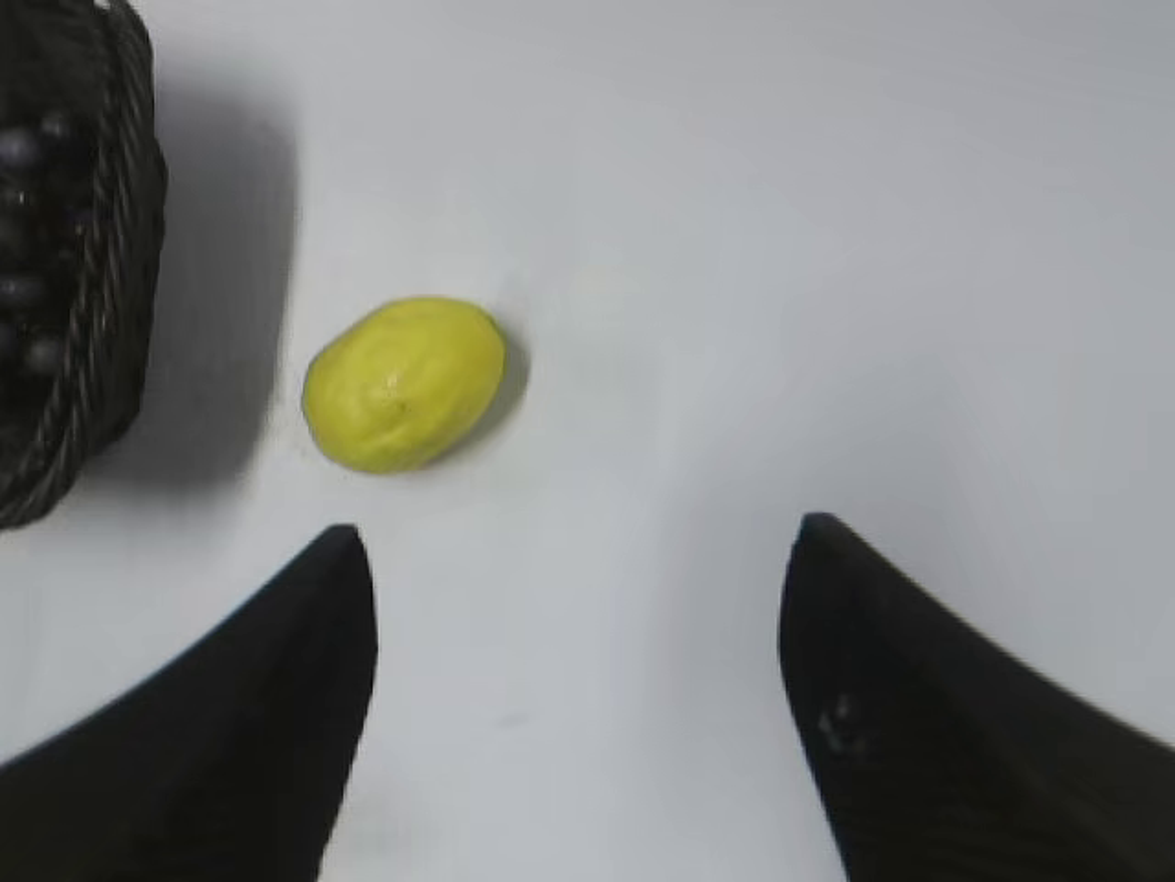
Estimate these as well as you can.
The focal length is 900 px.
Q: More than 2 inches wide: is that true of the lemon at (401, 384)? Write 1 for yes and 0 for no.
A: 1
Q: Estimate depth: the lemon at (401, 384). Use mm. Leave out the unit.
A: 320
